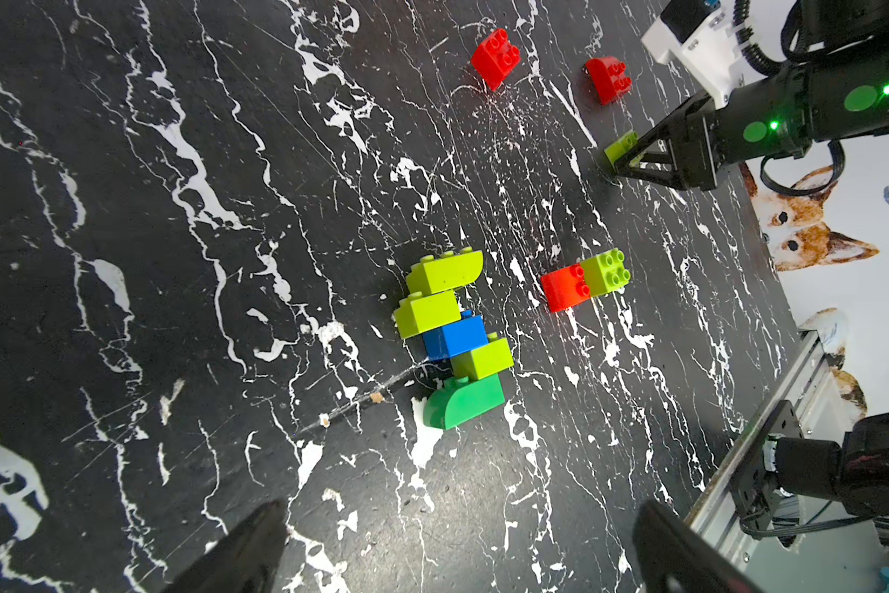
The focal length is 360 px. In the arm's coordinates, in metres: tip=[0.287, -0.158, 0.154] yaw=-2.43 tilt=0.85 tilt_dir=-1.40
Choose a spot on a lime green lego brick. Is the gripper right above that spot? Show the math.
Lime green lego brick: at (444, 273)
Spot straight below the gripper: (342, 458)
Gap right in the picture ≈ 0.047 m
Gap up in the picture ≈ 0.105 m
Picture right, in the arm's axes = (cos(yaw), sin(yaw)) = (cos(-2.43), sin(-2.43)) = (-0.757, -0.653)
Picture up, in the arm's axes = (-sin(yaw), cos(yaw)) = (0.653, -0.757)
Move = gap right × picture right + gap up × picture up = 0.047 × (-0.757, -0.653) + 0.105 × (0.653, -0.757) = (0.033, -0.110) m
Goal = tip + move = (0.287, -0.158) + (0.033, -0.110) = (0.320, -0.268) m
Distance to move = √(0.033² + (-0.110)²) = 0.115 m
Lined up (within 0.02 m)? 0.115 ≥ 0.02, so no
